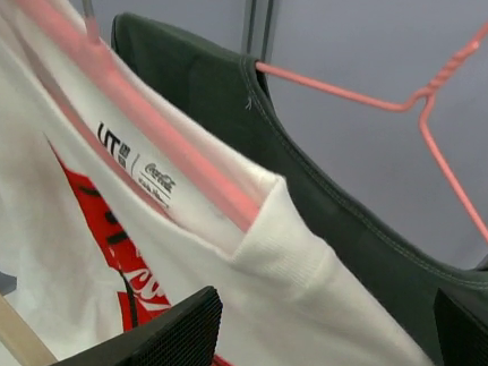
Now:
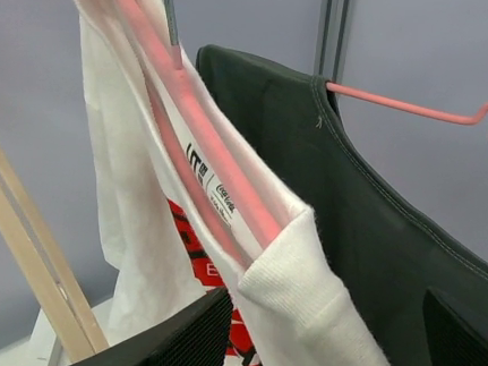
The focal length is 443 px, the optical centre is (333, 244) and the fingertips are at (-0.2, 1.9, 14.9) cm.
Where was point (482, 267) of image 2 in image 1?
[412, 251]
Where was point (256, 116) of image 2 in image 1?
[181, 93]
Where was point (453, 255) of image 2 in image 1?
[384, 239]
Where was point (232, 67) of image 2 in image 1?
[154, 40]
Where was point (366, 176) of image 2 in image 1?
[298, 160]
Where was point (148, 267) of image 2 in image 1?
[51, 260]
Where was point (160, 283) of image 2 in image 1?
[67, 275]
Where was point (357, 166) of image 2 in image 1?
[288, 149]
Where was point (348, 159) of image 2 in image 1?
[279, 142]
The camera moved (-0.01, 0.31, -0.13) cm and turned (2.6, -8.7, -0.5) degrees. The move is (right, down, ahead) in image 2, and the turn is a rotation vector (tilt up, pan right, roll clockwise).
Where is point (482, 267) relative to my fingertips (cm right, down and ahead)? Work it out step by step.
In image 1: (412, 251)
Lens distortion: small
Without the rotation = (412, 251) rotated by (-2.6, 8.7, 0.5) degrees = (484, 273)
Disparity in y = 273 − 267 = 6 px, too small to triangulate
Depth ≈ 25.1 cm
Right of the camera = (x − centre x) × depth / focal length = (482 − 333) × 25.1 / 443 = 8.4 cm
Down from the camera = (y − centre y) × depth / focal length = (267 − 244) × 25.1 / 443 = 1.3 cm
Offset = (right, down, depth) − fingertips = (8.4, 1.3, 25.1) − (-0.2, 1.9, 14.9) = (8.6, -0.6, 10.2) cm
Would closing now pinch that exact spot? no
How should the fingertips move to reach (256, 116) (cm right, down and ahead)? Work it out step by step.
In image 1: (181, 93)
Lens distortion: small
Without the rotation = (181, 93) rotated by (-2.6, 8.7, 0.5) degrees = (256, 119)
Disparity in y = 119 − 116 = 3 px, too small to triangulate
Depth ≈ 30.7 cm
Right of the camera = (x − centre x) × depth / focal length = (256 − 333) × 30.7 / 443 = -5.3 cm
Down from the camera = (y − centre y) × depth / focal length = (116 − 244) × 30.7 / 443 = -8.9 cm
Offset = (right, down, depth) − fingertips = (-5.3, -8.9, 30.7) − (-0.2, 1.9, 14.9) = (-5.1, -10.8, 15.8) cm
Would closing now pinch that exact spot? no
